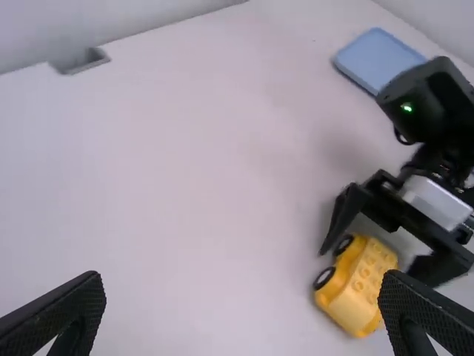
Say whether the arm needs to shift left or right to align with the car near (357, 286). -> Right
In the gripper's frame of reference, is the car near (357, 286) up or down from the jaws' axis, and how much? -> 12.0 centimetres down
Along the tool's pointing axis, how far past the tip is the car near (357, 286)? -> 11.4 centimetres
